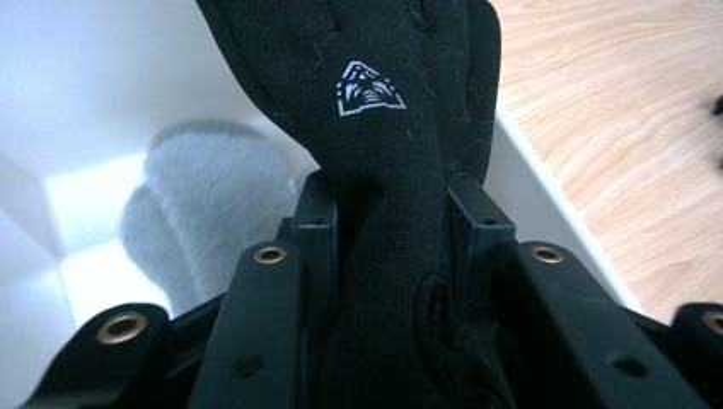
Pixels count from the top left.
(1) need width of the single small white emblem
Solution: 0.014 m
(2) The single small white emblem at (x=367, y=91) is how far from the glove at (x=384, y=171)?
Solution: 0.022 m
